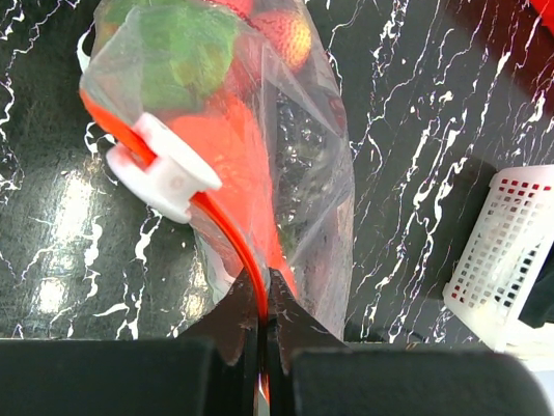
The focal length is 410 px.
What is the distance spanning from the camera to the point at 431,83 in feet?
1.33

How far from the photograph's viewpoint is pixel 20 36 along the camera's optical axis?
0.692ft

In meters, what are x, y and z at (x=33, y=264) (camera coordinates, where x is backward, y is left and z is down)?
(-0.245, 0.151, 0.035)

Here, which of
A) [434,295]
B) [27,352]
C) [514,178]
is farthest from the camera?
[434,295]

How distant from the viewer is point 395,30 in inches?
14.14

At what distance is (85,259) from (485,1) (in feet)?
1.46

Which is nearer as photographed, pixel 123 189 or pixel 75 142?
pixel 75 142

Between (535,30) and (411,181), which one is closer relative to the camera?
(411,181)

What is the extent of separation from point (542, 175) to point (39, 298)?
0.51m

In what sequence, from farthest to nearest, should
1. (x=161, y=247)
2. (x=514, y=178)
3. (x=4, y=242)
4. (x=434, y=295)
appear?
1. (x=434, y=295)
2. (x=514, y=178)
3. (x=161, y=247)
4. (x=4, y=242)

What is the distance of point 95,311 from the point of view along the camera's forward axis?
276mm

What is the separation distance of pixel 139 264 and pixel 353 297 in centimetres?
24.1

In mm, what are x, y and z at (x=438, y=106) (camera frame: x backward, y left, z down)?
(-422, -167, -105)

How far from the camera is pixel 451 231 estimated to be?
50.8 cm

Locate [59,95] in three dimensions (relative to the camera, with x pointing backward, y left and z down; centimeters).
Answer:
(-22.9, 12.4, -6.4)

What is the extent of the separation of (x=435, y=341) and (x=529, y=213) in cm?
22.6

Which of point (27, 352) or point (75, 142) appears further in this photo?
point (75, 142)

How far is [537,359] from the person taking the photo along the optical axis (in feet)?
1.79

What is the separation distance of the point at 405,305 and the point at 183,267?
0.31m

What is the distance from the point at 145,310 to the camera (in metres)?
0.30

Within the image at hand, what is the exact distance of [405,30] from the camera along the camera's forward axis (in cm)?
36.6

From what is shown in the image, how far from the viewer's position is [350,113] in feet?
1.17

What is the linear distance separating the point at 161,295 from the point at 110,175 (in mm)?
99
